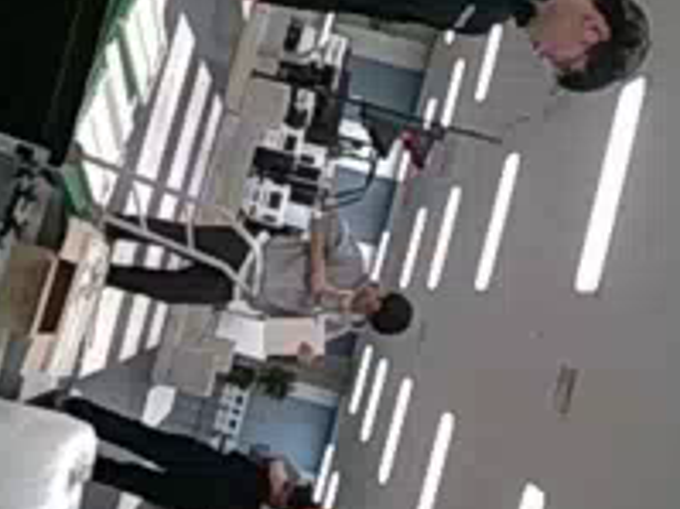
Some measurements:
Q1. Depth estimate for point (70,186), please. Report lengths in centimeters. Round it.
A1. Looks like 258 centimeters.

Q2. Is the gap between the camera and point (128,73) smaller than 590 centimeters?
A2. yep

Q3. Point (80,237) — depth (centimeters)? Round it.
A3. I'd estimate 288 centimeters.

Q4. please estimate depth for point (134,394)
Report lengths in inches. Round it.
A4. That's 242 inches.

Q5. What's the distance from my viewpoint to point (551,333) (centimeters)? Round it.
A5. Close to 502 centimeters.

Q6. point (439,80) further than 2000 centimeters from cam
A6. nope

